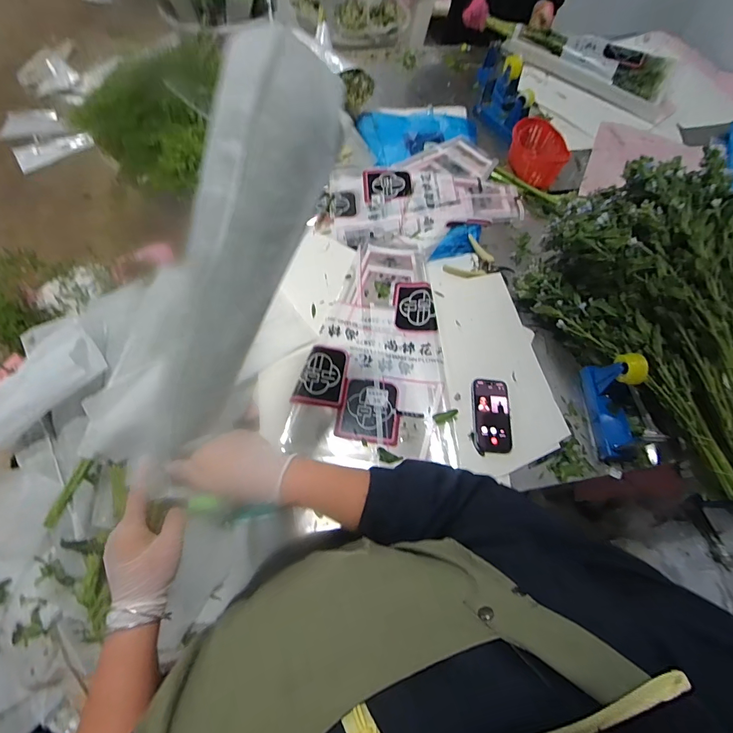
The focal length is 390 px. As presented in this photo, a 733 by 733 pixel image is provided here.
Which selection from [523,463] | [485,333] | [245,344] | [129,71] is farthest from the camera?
[129,71]

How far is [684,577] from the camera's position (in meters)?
1.12

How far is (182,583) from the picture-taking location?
0.77m

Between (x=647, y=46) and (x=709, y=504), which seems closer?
(x=709, y=504)

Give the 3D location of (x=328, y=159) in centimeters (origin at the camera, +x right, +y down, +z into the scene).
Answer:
(-3.9, -21.5, 40.5)

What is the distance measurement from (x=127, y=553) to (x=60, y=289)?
904mm

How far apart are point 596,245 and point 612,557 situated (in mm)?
626

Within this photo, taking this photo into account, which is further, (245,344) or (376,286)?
(376,286)

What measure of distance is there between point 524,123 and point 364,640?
48.84 inches

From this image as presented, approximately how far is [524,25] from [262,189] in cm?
137.8

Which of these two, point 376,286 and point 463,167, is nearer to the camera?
point 376,286

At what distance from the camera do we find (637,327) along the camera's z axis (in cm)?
71.6

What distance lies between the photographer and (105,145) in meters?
1.31

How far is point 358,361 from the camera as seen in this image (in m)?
0.82

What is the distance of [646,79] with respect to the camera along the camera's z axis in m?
1.12

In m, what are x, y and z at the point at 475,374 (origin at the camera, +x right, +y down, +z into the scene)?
(0.228, 0.016, 0.817)

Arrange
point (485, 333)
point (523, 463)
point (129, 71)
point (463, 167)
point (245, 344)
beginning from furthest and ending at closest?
point (129, 71), point (463, 167), point (485, 333), point (523, 463), point (245, 344)

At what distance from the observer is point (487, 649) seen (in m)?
0.22

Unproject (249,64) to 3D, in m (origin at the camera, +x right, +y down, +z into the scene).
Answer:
(-0.100, -0.260, 0.337)

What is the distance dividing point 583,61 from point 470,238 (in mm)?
743

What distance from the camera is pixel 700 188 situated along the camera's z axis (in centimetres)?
67.5

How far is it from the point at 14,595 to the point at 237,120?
94.6cm

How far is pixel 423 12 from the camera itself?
2126 millimetres
